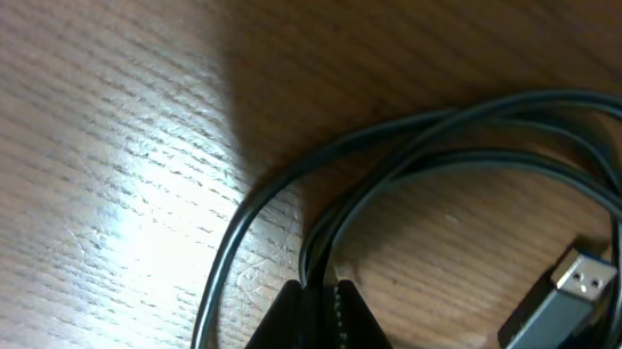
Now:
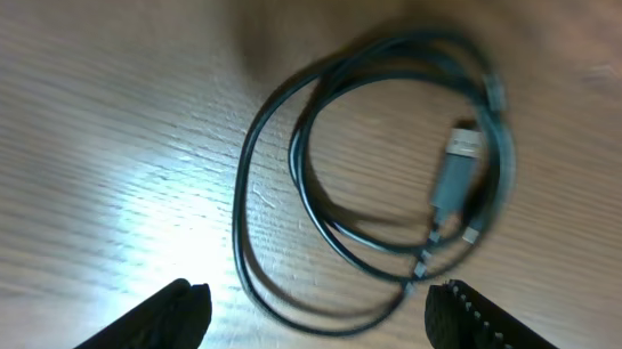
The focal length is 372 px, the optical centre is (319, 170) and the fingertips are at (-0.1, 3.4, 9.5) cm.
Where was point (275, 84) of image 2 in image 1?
[297, 130]
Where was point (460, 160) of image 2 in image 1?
[566, 299]
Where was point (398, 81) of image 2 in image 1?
[512, 168]
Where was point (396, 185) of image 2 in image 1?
[459, 311]
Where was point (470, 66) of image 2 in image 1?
out of view
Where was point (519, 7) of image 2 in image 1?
out of view
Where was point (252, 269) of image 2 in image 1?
out of view
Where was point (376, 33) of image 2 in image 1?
[502, 83]
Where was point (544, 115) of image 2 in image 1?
out of view
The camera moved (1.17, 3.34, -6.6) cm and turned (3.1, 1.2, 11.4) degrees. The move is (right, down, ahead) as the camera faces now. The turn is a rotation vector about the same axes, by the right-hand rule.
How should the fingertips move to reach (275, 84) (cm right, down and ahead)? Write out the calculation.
In image 1: (297, 130)
Lens distortion: small
With the camera's turn undone = (297, 130) rotated by (-3.1, -1.2, -11.4) degrees = (284, 156)
Parallax in y = 156 - 84 = 72 px
Pixels from centre = 156 - 170 = -14 px
Depth = (focal length × move down - pixels from centre × move ahead) / parallax = (372 × 3.34 - (-14) × (-6.6)) / 72 = (1242.48 - 92.4) / 72 = 1150.08 / 72 = 16.0 cm
Right of the camera = (x - centre x) × depth / focal length = (275 - 319) × 16.0 / 372 = -1.9 cm
Down from the camera = (y - centre y) × depth / focal length = (84 - 170) × 16.0 / 372 = -3.7 cm
From the fingertips = (right, down, depth) - fingertips = (-1.9, -3.7, 16.0) - (-0.1, 3.4, 9.5) = (-1.8, -7.1, 6.5) cm
Between the fingers? no
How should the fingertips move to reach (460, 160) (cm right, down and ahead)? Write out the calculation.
In image 1: (566, 299)
Lens distortion: small
With the camera's turn undone = (566, 299) rotated by (-3.1, -1.2, -11.4) degrees = (581, 269)
Parallax in x = 581 - 460 = 121 px
Pixels from centre = 581 - 319 = 262 px
Depth = (focal length × move right - pixels from centre × move ahead) / parallax = (372 × 1.17 - 262 × (-6.6)) / 121 = (435.24 - (-1729.2)) / 121 = 2164.44 / 121 = 17.9 cm
Right of the camera = (x - centre x) × depth / focal length = (460 - 319) × 17.9 / 372 = 6.8 cm
Down from the camera = (y - centre y) × depth / focal length = (160 - 170) × 17.9 / 372 = -0.5 cm
From the fingertips = (right, down, depth) - fingertips = (6.8, -0.5, 17.9) - (-0.1, 3.4, 9.5) = (6.9, -3.9, 8.4) cm
Between the fingers? no
